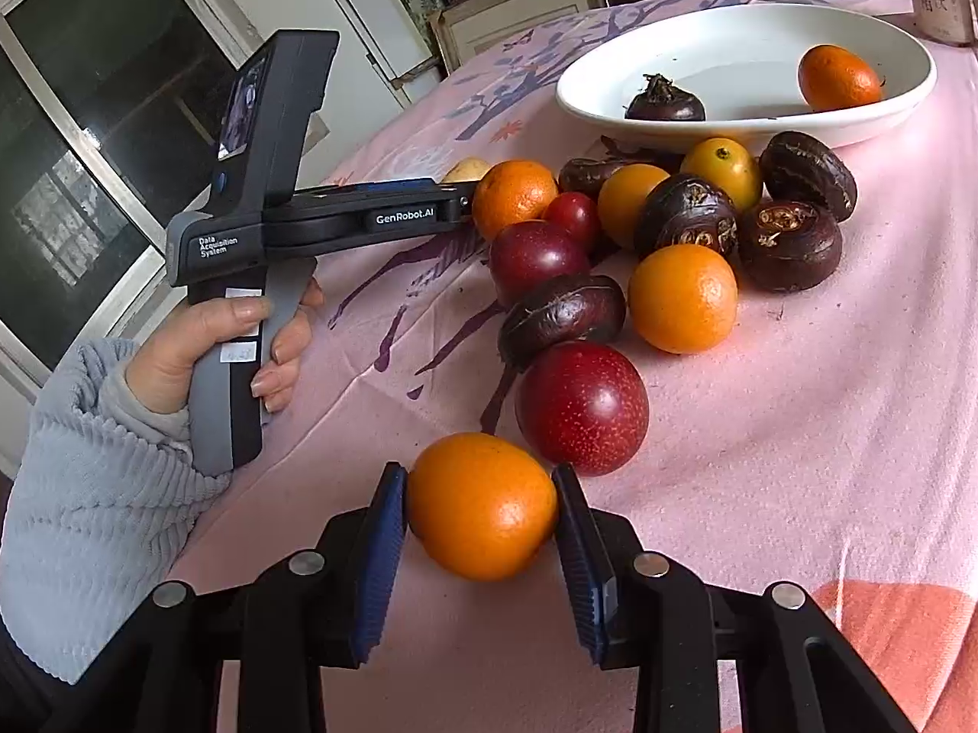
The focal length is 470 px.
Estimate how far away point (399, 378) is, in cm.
21.4
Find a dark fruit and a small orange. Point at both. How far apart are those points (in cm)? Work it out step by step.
Dark fruit: at (582, 400), depth ≈ 12.1 cm
Small orange: at (479, 499), depth ≈ 10.2 cm
Gap across the image ≈ 3.3 cm
Depth gap = 12.1 − 10.2 = 1.9 cm
Straight-line distance = √(gap across the image² + depth gap²) = √(3.3² + 1.9²) = 3.8 cm
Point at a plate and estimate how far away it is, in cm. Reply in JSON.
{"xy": [734, 55], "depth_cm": 26.7}
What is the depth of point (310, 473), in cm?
19.7
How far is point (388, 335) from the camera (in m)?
0.243
